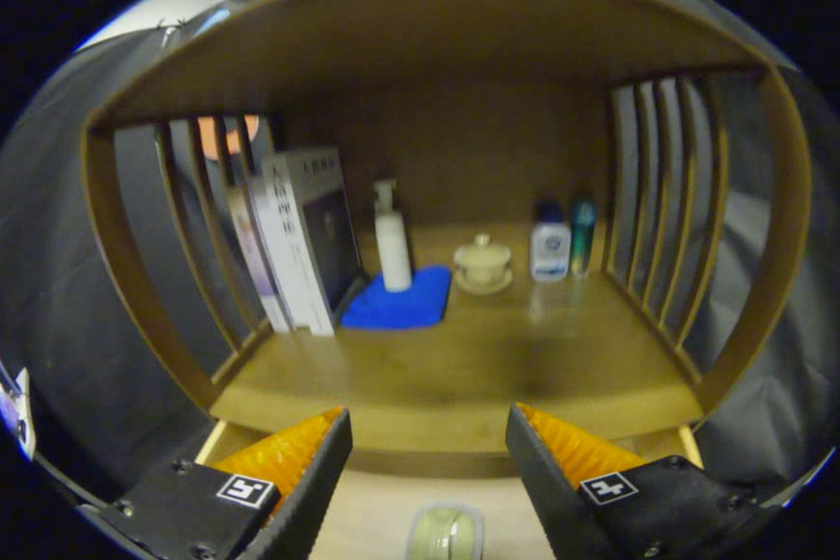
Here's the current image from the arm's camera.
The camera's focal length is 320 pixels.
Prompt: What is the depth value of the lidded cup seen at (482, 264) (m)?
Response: 0.440

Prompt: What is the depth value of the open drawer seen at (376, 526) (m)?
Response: 0.259

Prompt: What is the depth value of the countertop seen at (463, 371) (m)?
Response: 0.330

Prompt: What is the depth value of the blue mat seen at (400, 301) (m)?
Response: 0.457

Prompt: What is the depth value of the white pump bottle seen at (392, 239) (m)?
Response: 0.460

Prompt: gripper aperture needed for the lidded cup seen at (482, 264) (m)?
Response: 0.086

